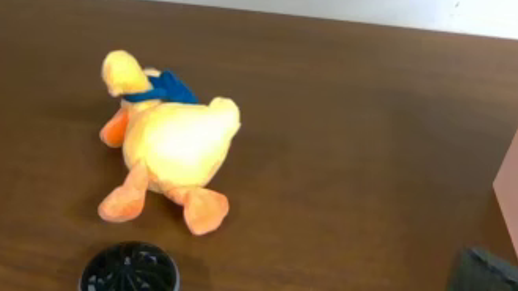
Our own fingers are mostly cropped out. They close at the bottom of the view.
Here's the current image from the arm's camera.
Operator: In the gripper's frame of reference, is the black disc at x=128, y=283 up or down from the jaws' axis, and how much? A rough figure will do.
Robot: down by 5 inches
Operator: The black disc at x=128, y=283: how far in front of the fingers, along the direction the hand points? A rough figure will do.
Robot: roughly 5 inches
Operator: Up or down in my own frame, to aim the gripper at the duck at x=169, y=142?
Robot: down
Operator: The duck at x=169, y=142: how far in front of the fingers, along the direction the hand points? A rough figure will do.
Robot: roughly 8 inches
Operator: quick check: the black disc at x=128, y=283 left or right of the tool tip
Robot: left
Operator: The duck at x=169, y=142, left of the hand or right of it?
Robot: left
